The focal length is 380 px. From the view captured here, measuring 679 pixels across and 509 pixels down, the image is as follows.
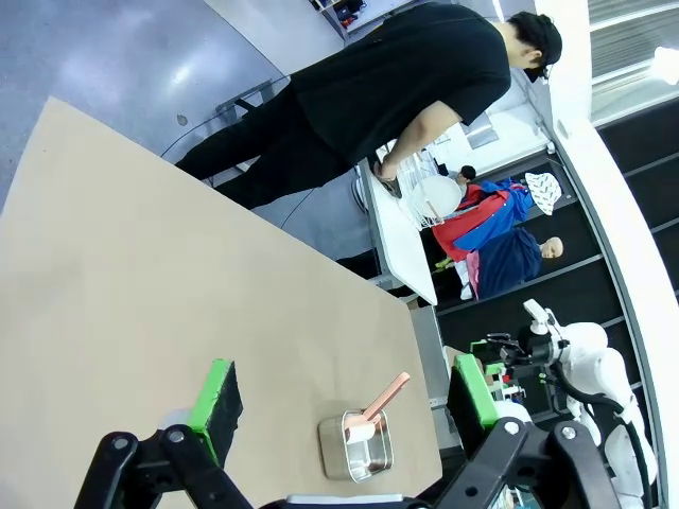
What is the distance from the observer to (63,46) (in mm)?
1252

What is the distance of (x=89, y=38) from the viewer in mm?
1408

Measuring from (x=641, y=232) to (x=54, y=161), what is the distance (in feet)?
15.413

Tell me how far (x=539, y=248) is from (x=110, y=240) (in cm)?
319.1

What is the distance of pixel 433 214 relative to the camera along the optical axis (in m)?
1.865

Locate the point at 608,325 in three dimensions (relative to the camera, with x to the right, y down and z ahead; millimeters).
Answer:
(3010, 716, 3516)

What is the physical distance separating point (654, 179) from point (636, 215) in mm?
526

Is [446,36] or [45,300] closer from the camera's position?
[45,300]

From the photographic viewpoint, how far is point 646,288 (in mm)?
3196

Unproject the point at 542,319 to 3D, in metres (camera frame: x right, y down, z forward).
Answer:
(0.432, 0.125, 0.731)

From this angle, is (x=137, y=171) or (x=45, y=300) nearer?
(x=45, y=300)

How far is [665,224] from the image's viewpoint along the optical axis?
3.164m

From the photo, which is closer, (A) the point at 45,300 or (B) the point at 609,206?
(A) the point at 45,300

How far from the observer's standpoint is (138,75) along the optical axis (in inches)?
66.36

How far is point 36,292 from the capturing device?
289 mm

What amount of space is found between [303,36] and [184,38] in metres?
1.365

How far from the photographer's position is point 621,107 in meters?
3.396

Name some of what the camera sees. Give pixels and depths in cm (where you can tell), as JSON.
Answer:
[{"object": "pan", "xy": [355, 445]}, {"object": "table", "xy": [159, 276], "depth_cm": 44.1}]
